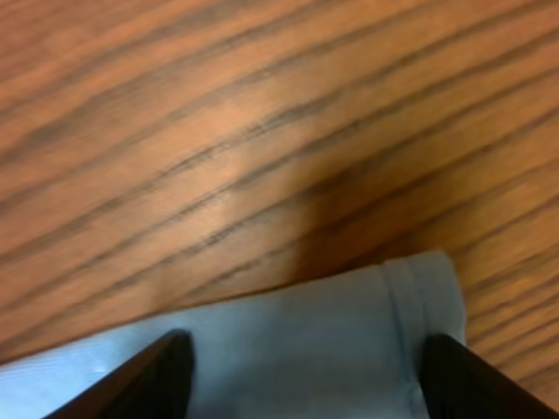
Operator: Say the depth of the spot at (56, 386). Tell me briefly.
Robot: 102 mm or so.
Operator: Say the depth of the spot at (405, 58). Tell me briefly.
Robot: 96 mm or so.
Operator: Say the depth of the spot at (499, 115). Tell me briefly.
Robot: 95 mm or so.
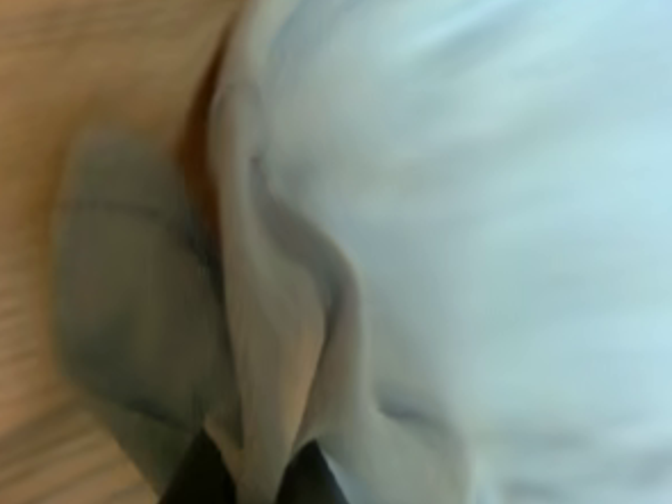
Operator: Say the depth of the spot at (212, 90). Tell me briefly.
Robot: 186 mm or so.
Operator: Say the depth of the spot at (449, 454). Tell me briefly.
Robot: 217 mm or so.
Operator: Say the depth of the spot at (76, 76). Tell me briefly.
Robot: 177 mm or so.
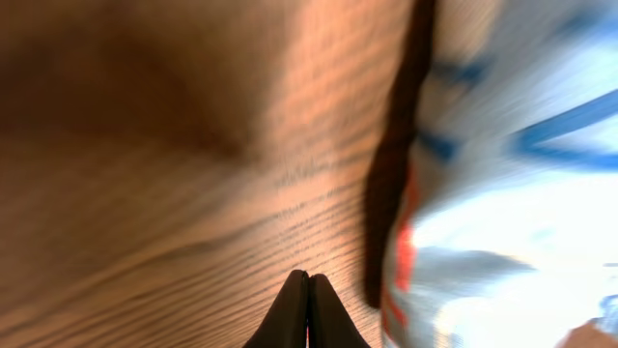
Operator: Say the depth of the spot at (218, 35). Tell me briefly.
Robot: 93 mm or so.
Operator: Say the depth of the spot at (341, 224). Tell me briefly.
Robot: 139 mm or so.
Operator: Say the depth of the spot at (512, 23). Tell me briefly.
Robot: 88 mm or so.
